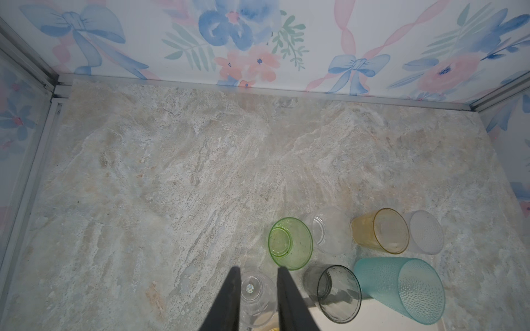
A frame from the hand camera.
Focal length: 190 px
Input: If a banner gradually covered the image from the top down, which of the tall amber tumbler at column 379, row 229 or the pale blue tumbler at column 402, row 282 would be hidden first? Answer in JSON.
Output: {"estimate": "the tall amber tumbler"}
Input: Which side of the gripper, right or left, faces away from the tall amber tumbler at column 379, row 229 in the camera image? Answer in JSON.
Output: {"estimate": "left"}
